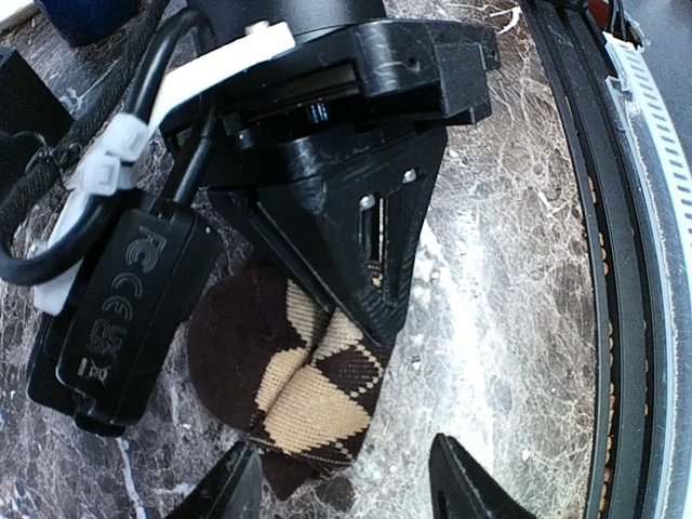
**How far off is the surface at column 490, row 360 from whoever took this picture in cm? Leave out the unit.**
15.7

**How far off is the surface at column 489, row 399 from whoever took this picture in cm? Leave out the unit.**
15.1

**How far off is the surface at column 186, row 336 from whoever took this picture in cm? Leave out the unit.**
15.9

**How far off is the surface at column 233, row 338 from whoever took this picture in cm? Leave out the unit.**
15.0

